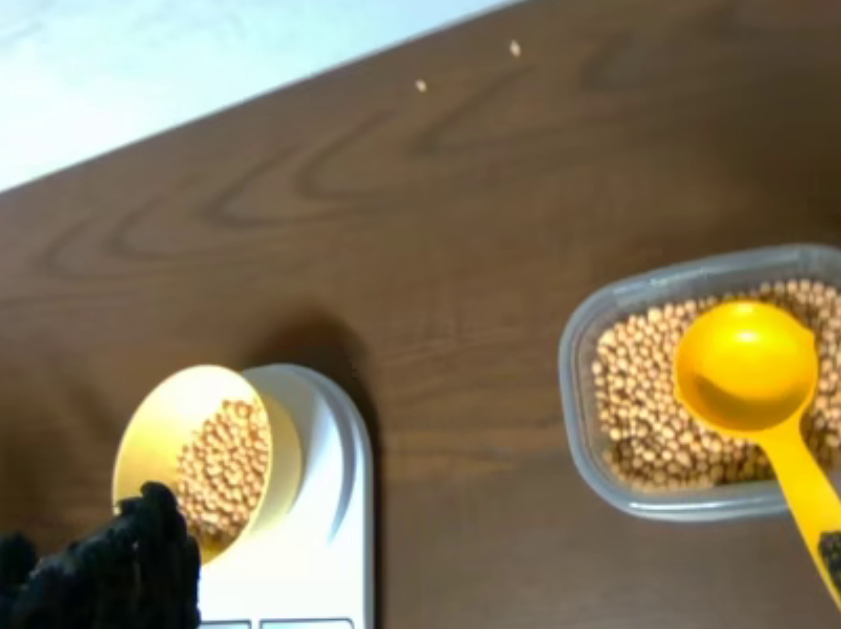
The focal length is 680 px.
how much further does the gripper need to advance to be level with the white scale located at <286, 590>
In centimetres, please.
~22.8 centimetres
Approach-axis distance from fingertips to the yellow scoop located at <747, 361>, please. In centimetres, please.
~21.4 centimetres
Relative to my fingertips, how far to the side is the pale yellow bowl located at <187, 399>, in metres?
Left 0.204 metres
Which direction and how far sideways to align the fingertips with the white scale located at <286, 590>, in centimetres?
Left 13.6 centimetres
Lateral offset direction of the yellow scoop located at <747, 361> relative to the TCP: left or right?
Right
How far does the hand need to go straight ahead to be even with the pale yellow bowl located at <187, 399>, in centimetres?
~28.8 centimetres
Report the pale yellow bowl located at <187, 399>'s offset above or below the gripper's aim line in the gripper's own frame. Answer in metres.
Down 0.175 metres
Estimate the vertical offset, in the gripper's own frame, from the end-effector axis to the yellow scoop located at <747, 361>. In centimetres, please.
Down 10.0 centimetres
